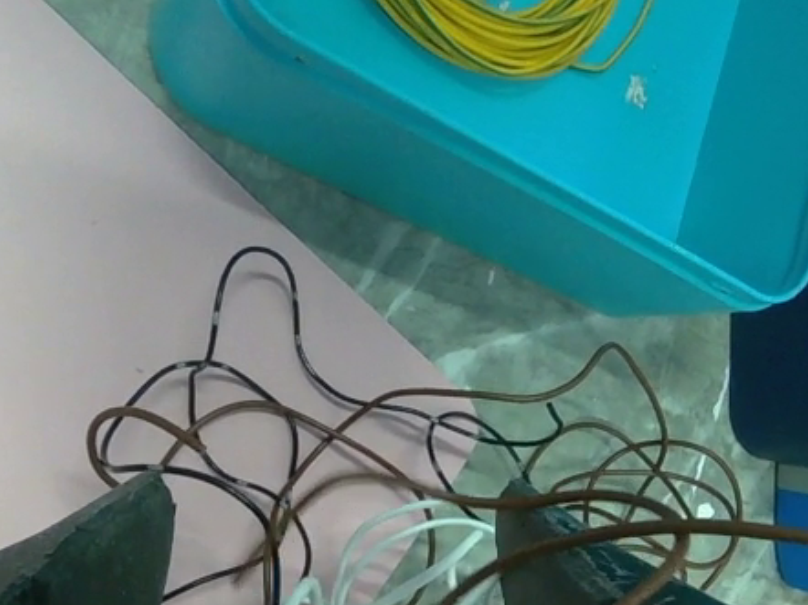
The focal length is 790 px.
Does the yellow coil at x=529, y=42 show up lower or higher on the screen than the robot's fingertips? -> In the 2D image, the yellow coil at x=529, y=42 appears higher than the robot's fingertips.
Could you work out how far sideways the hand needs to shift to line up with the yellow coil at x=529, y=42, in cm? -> Roughly 5.3 cm right for the yellow coil at x=529, y=42.
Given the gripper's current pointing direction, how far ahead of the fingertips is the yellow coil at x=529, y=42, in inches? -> Roughly 5.7 in.
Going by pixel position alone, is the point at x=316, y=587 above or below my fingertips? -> In the frame, the point at x=316, y=587 is below the fingertips.
